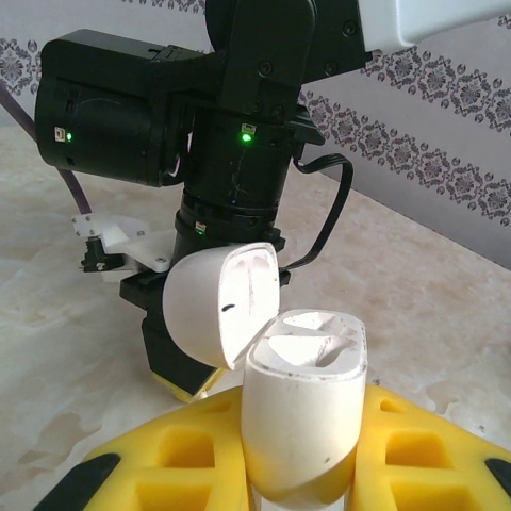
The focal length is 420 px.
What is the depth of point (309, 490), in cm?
6.5
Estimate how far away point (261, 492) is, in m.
0.067
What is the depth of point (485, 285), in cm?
59.2
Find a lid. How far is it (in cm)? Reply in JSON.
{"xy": [221, 292], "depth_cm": 19.0}
